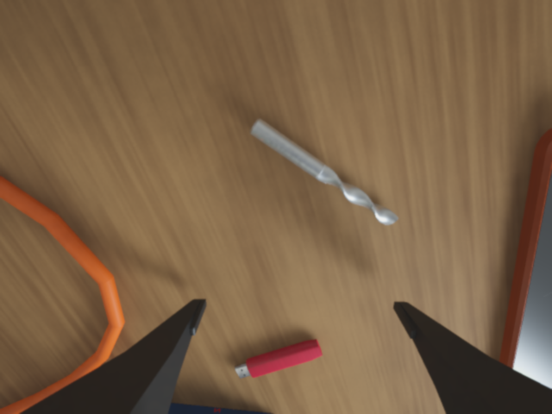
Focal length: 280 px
distance from camera to the plug @ (279, 359):
14.1 centimetres
distance from camera to the spot at (285, 340):
14.5 centimetres
range the spot at (417, 134) to the spot at (337, 291):
7.8 centimetres
